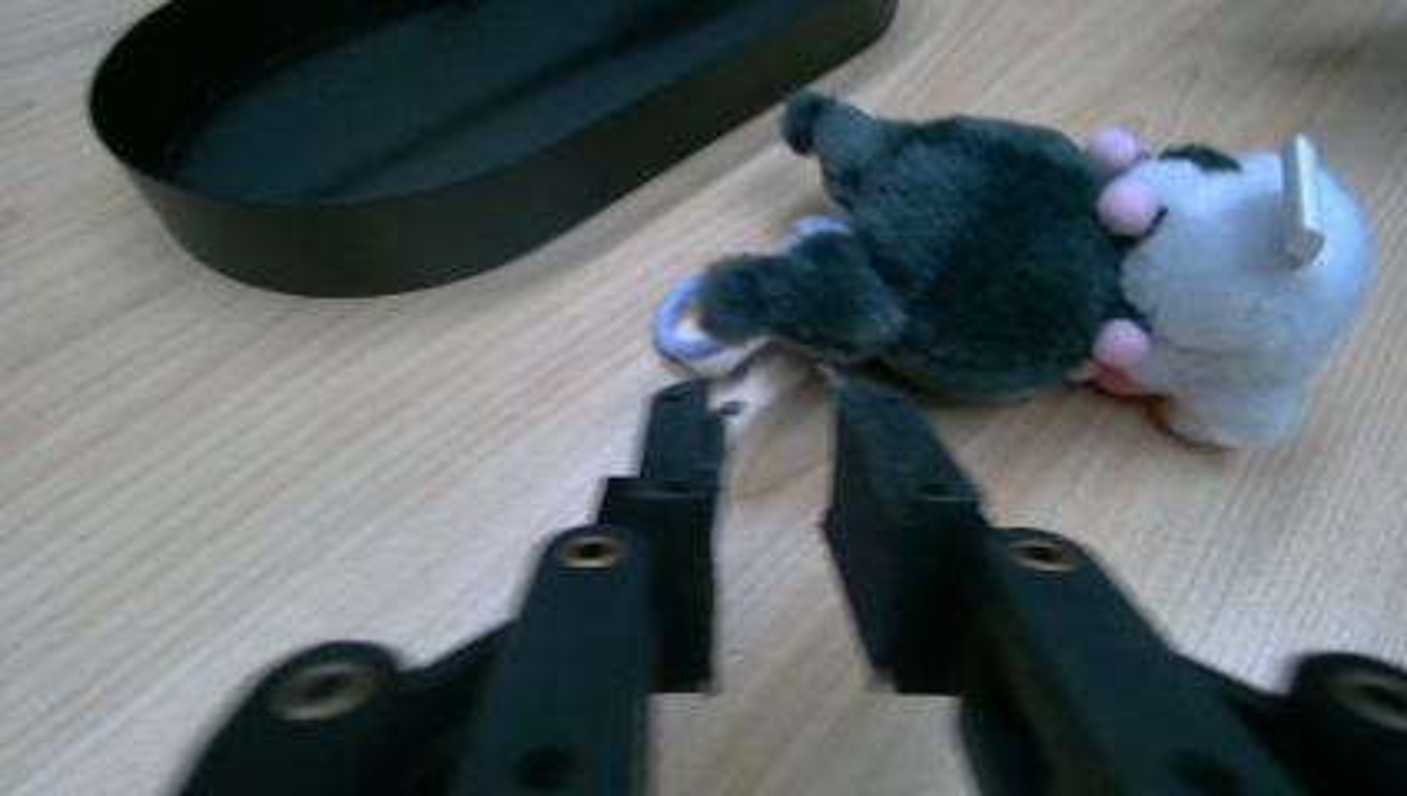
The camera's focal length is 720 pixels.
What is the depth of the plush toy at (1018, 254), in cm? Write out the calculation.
True size: about 5.9 cm
Endpoints: (997, 396), (1038, 127)
Apparent size = sqrt((1038 - 997)^2 + (396 - 127)^2) = 272 px
Distance = focal length * true size / apparent size = 720 * 5.9 / 272 = 15.6 cm
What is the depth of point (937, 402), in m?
0.171
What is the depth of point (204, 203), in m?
0.173
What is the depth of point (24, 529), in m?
0.152
